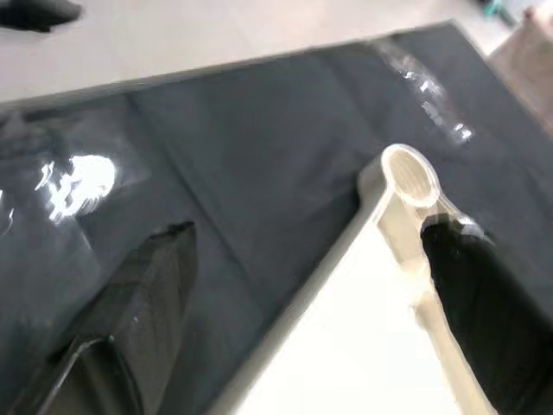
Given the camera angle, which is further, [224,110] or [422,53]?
[422,53]

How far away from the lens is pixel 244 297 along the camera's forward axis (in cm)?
20.4

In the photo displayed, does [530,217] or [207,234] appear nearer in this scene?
[207,234]

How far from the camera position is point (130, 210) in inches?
7.92

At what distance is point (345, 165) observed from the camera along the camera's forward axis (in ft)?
0.955

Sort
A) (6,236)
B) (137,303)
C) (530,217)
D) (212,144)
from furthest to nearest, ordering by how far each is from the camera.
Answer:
(530,217)
(212,144)
(6,236)
(137,303)

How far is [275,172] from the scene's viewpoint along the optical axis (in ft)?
0.846

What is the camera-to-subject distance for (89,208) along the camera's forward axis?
0.192 m

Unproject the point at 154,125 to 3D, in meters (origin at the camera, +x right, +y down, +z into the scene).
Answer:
(-0.083, -0.052, 0.233)

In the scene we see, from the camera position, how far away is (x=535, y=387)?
63 mm

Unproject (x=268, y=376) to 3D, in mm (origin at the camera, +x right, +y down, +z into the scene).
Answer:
(-5, 89, 178)

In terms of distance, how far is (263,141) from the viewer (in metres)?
0.266

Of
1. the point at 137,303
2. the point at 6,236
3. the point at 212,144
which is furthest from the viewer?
the point at 212,144

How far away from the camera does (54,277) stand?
169 mm

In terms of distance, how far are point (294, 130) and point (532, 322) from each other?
240mm

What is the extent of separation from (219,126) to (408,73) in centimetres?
26.1

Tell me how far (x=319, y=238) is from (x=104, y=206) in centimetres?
13.9

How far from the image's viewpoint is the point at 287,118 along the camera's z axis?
289mm

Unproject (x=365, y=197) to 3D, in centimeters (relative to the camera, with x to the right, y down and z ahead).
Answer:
(6.8, -0.4, 27.0)

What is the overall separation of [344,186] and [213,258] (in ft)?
0.411

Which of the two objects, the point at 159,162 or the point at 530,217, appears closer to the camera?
the point at 159,162

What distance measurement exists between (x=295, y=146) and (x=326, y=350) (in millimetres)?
152

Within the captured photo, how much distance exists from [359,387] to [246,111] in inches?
8.07
